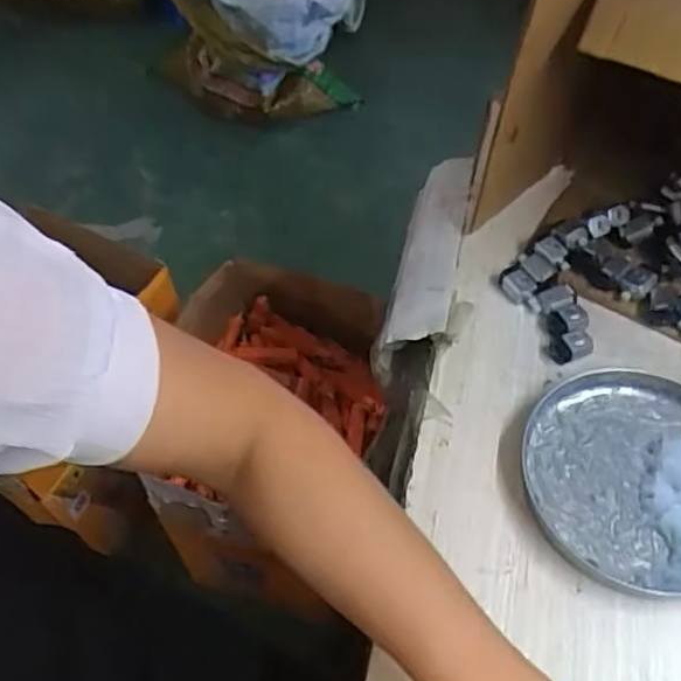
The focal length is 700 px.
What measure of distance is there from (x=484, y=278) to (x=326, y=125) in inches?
51.09

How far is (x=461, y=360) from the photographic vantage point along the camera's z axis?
0.49 metres

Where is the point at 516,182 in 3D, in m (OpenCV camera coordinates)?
(0.144, -0.128, 0.570)

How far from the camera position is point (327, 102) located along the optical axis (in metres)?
1.80

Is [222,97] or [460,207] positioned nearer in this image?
[460,207]

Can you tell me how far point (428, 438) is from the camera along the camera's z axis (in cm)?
45.2

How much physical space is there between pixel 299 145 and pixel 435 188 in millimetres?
1113

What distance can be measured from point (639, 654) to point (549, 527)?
0.266 ft

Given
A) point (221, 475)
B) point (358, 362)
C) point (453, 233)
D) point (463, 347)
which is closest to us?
point (221, 475)

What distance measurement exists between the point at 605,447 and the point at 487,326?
117mm

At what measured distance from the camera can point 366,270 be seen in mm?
1682

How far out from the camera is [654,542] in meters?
0.41

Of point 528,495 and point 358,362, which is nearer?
point 528,495

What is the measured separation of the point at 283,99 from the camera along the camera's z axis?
1.76m

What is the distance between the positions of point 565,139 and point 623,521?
1.036 ft

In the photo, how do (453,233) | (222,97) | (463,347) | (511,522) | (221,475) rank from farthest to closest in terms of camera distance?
1. (222,97)
2. (453,233)
3. (463,347)
4. (511,522)
5. (221,475)

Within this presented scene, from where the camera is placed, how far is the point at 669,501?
41.5cm

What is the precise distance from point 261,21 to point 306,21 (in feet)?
0.31

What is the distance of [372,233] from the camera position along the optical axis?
164.4cm

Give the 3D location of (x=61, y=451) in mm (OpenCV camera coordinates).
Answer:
(-102, 41, 261)

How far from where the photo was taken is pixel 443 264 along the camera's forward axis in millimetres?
541

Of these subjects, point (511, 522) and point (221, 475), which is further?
point (511, 522)

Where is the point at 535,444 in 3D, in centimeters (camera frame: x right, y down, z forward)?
(12.6, 6.7, 44.8)
